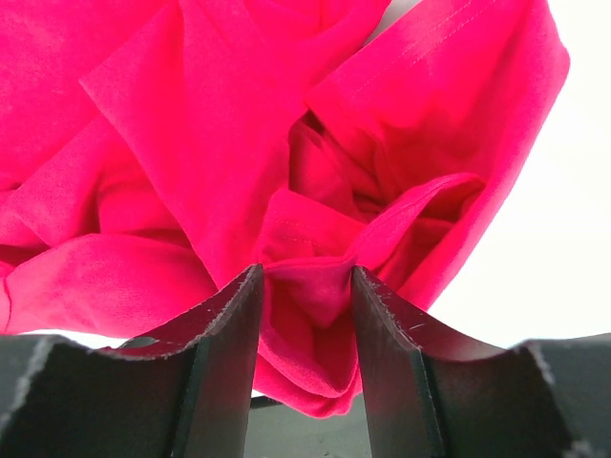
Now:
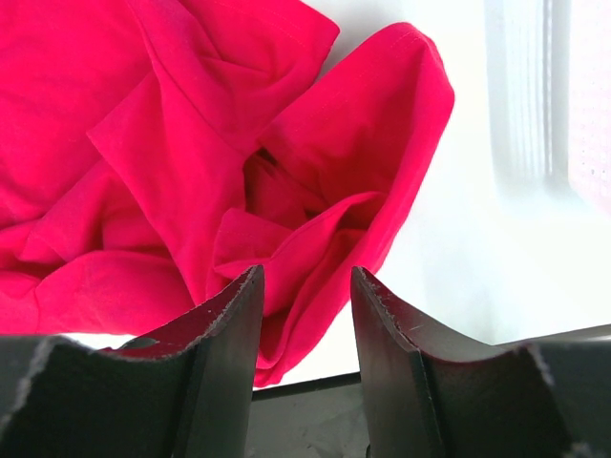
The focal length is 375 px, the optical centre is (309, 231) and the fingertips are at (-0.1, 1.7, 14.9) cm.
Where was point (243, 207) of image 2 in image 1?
[287, 187]
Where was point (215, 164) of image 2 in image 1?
[255, 129]
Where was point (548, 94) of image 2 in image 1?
out of view
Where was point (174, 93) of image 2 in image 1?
[205, 31]
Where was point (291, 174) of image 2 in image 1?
[343, 146]
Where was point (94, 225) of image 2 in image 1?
[87, 201]
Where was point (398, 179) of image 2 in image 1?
[495, 160]
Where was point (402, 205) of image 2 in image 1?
[497, 193]
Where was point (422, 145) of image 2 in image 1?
[526, 118]
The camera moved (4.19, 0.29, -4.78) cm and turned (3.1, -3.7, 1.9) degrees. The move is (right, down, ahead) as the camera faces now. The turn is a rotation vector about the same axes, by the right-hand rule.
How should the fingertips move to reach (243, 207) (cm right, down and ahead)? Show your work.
Match in image 1: (287, 187)
Lens distortion: small
Without the rotation = (287, 187) rotated by (-3.1, 3.7, -1.9) degrees = (310, 208)
Parallax in x = 310 - 243 = 67 px
Pixels from centre = 310 - 309 = 1 px
Depth = (focal length * move right - pixels from centre * move ahead) / parallax = (375 * 4.19 - 1 * (-4.78)) / 67 = (1571.25 - (-4.78)) / 67 = 1576.03 / 67 = 23.5 cm
Right of the camera = (x - centre x) * depth / focal length = (243 - 309) * 23.5 / 375 = -4.1 cm
Down from the camera = (y - centre y) * depth / focal length = (207 - 231) * 23.5 / 375 = -1.5 cm
From the fingertips = (right, down, depth) - fingertips = (-4.1, -1.5, 23.5) - (-0.1, 1.7, 14.9) = (-4.0, -3.2, 8.6) cm
If I closed now, would that point be between the fingertips? no
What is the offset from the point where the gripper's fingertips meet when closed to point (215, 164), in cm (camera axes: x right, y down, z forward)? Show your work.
Match in image 1: (255, 129)
Lens distortion: small
Without the rotation = (255, 129) rotated by (-3.1, 3.7, -1.9) degrees = (277, 153)
Parallax in x = 277 - 215 = 62 px
Pixels from centre = 277 - 309 = -32 px
Depth = (focal length * move right - pixels from centre * move ahead) / parallax = (375 * 4.19 - (-32) * (-4.78)) / 62 = (1571.25 - 152.96) / 62 = 1418.29 / 62 = 22.9 cm
Right of the camera = (x - centre x) * depth / focal length = (215 - 309) * 22.9 / 375 = -5.7 cm
Down from the camera = (y - centre y) * depth / focal length = (164 - 231) * 22.9 / 375 = -4.1 cm
From the fingertips = (right, down, depth) - fingertips = (-5.7, -4.1, 22.9) - (-0.1, 1.7, 14.9) = (-5.6, -5.8, 8.0) cm
If I closed now, would that point be between the fingertips? no
